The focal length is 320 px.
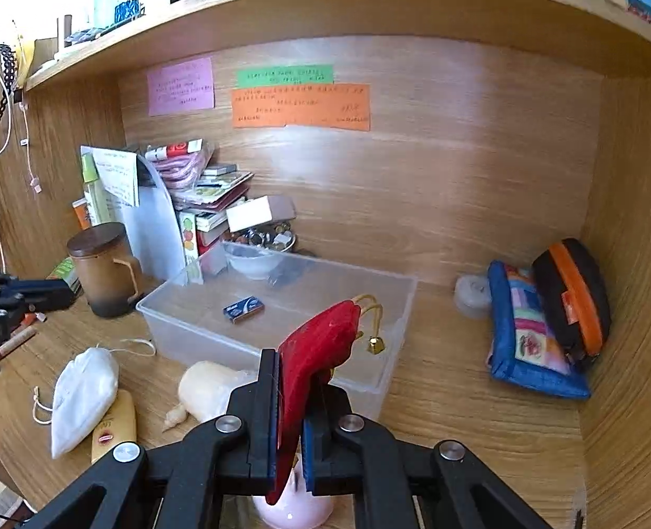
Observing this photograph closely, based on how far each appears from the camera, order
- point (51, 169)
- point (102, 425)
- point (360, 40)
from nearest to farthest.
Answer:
point (102, 425) → point (360, 40) → point (51, 169)

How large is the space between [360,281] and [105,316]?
0.35 metres

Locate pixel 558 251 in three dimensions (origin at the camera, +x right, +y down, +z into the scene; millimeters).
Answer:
(278, -20, 312)

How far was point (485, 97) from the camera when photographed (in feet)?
1.07

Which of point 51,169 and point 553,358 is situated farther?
point 51,169

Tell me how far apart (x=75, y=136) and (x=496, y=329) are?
68.9cm

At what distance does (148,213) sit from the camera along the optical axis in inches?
16.78

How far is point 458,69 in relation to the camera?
32.2 cm

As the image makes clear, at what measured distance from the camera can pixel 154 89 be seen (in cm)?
45.5

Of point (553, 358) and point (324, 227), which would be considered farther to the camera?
point (324, 227)

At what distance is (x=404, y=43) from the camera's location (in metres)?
0.33

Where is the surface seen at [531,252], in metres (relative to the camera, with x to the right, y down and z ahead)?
(0.293, -0.020, 0.392)

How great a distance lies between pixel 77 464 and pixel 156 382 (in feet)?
0.42

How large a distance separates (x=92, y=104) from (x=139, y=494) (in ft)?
2.08

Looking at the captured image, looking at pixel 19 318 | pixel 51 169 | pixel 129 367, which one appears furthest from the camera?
pixel 51 169

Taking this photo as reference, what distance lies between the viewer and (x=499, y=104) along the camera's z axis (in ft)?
1.07

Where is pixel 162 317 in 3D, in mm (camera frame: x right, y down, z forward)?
(-156, 50, 282)

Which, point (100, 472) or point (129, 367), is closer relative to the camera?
point (100, 472)

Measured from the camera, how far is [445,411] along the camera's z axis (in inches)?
11.01

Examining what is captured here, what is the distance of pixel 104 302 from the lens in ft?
1.19

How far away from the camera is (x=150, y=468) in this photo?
0.06 m

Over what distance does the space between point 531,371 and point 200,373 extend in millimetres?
310

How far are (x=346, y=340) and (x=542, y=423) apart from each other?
1.021ft
